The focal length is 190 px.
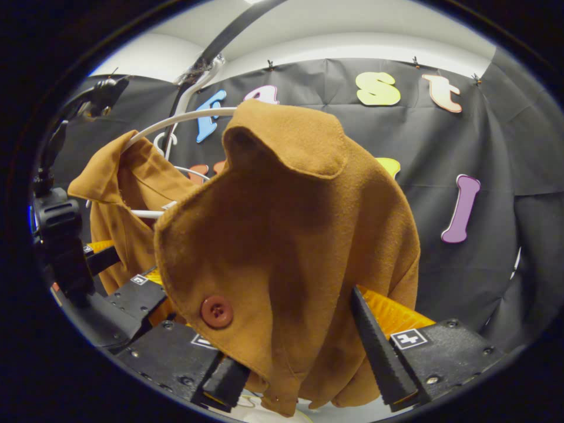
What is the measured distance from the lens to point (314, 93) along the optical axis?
2.252ft

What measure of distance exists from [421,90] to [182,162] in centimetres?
125.7

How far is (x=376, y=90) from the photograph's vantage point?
581 millimetres

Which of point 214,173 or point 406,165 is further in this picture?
point 214,173

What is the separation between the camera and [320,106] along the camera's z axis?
677 mm

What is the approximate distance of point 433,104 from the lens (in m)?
0.467

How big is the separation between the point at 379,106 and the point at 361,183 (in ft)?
2.524

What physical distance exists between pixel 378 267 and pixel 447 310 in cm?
81.9

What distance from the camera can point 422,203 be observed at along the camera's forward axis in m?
0.505

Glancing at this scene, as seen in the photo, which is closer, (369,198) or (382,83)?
(369,198)

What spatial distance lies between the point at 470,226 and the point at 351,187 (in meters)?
0.729

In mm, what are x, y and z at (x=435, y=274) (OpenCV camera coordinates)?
(552, 264, 481)

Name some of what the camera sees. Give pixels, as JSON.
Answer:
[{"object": "button", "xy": [216, 311]}]

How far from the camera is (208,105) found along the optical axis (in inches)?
34.08

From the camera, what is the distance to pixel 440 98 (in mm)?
443

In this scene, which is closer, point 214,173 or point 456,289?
point 456,289

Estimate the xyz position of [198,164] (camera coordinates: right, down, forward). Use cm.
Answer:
(-43.2, -27.0, 86.1)

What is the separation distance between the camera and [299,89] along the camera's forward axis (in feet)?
2.327
